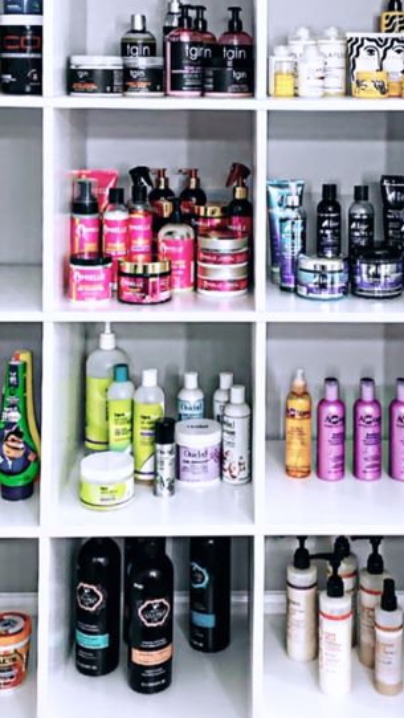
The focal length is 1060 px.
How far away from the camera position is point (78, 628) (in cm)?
209

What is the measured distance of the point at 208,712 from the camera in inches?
79.2

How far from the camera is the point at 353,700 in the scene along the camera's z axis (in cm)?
203

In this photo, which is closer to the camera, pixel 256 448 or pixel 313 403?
pixel 256 448

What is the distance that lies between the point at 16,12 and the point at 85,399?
78cm

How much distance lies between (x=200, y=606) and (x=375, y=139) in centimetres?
101

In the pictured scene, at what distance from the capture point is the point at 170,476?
2014mm

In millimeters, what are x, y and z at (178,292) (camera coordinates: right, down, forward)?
(-45, -126, 1987)

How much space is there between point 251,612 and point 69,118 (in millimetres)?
1028

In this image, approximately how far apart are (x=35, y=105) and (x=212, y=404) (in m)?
0.74

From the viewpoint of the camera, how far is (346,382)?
222 cm

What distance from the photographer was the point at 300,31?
190 centimetres

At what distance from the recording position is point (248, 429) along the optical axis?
6.70 ft

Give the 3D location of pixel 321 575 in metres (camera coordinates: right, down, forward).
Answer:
(0.25, 0.45, 2.26)

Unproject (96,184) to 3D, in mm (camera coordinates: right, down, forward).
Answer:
(-208, -341, 2059)

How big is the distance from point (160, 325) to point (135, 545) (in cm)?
44

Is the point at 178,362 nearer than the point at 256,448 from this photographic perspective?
No

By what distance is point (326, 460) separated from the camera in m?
2.04

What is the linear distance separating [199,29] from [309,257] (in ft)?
1.54

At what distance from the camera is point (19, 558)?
232 cm
